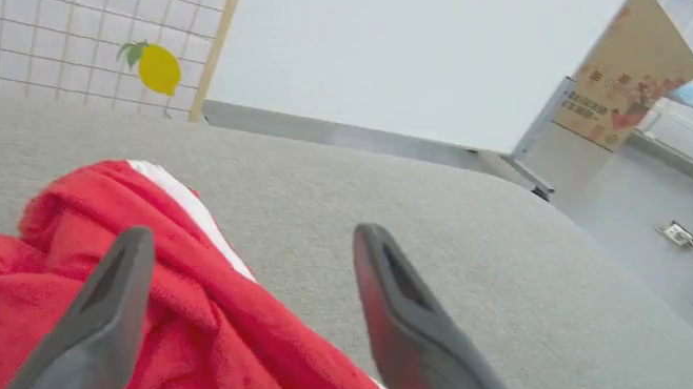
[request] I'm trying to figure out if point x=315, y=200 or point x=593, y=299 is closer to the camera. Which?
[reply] point x=315, y=200
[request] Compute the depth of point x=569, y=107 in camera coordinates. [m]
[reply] 2.939
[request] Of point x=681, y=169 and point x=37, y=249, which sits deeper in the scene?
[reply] point x=681, y=169
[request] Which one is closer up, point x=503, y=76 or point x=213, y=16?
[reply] point x=213, y=16
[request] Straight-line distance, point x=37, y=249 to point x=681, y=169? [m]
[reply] 3.818
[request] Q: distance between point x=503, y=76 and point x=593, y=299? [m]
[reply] 1.133
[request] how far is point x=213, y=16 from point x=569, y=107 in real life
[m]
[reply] 2.495
